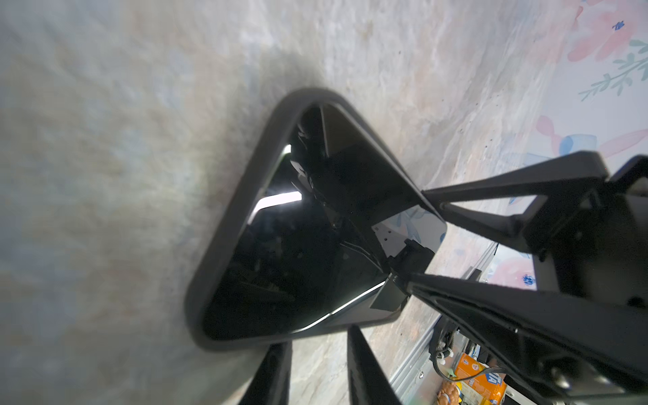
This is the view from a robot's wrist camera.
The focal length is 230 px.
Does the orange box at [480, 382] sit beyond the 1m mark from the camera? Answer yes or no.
no
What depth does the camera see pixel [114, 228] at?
0.047m
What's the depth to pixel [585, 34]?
0.419m
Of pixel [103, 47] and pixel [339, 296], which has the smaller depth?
pixel [103, 47]
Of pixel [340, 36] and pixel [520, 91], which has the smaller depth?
pixel [340, 36]
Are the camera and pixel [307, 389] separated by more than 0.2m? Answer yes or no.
no
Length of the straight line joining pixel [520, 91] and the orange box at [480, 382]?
0.677m
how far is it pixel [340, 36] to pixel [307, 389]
0.153m
